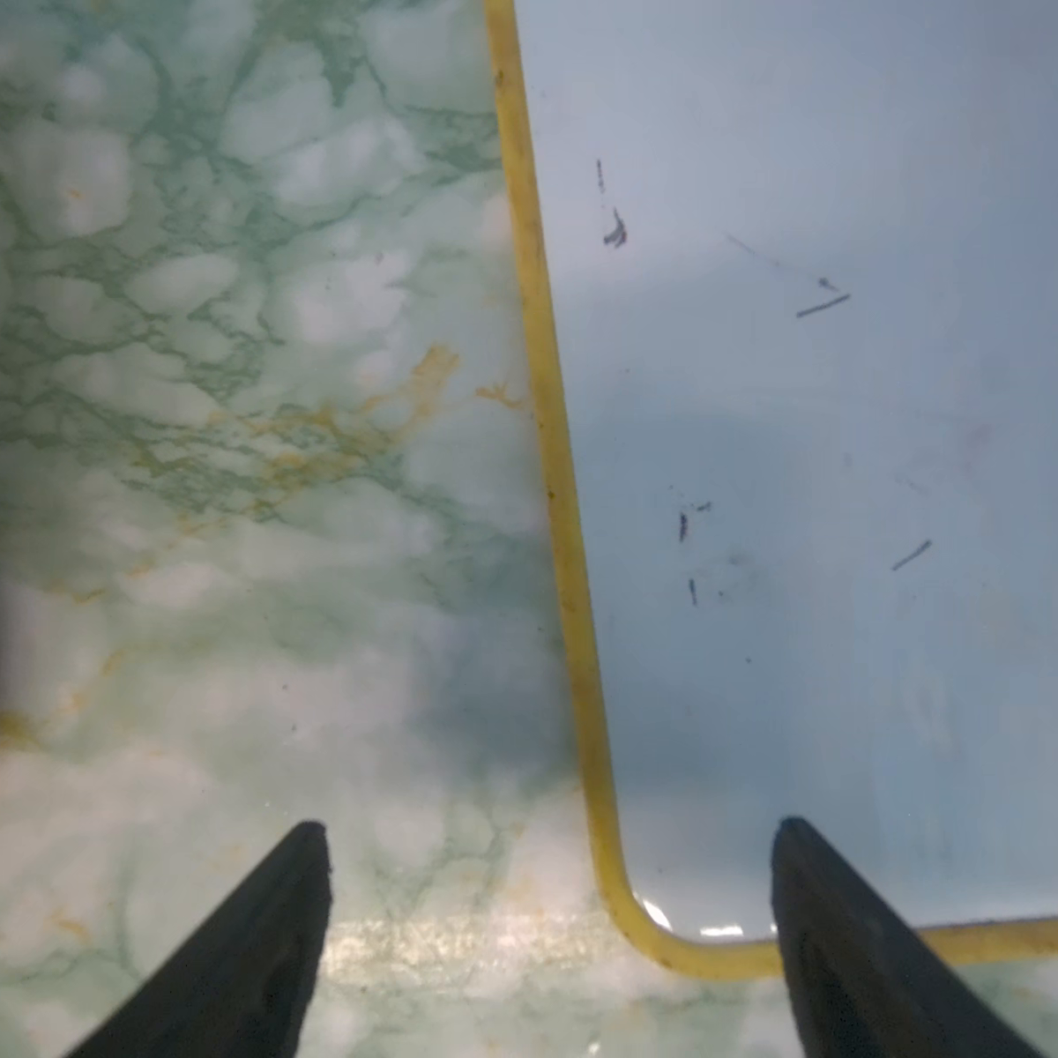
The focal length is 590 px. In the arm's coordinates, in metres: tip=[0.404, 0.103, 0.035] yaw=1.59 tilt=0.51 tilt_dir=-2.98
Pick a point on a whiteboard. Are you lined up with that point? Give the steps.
Whiteboard: pixel (951, 251)
Going straight down, the gripper lands at: (540, 802)
Offset right in the picture ≈ 0.074 m
Offset up in the picture ≈ 0.097 m
Picture right, in the arm's axes = (cos(yaw), sin(yaw)) = (cos(1.59), sin(1.59)) = (-0.019, 1.000)
Picture up, in the arm's axes = (-sin(yaw), cos(yaw)) = (-1.000, -0.019)
Move = offset right · picture right + offset up · picture up = 0.074 · (-0.019, 1.000) + 0.097 · (-1.000, -0.019) = (-0.098, 0.072) m
Target = tip + move = (0.404, 0.103) + (-0.098, 0.072) = (0.306, 0.175) m
Length of the move = √((-0.098)² + 0.072²) = 0.122 m
Lined up (within 0.02 m)? 0.122 ≥ 0.02, so no
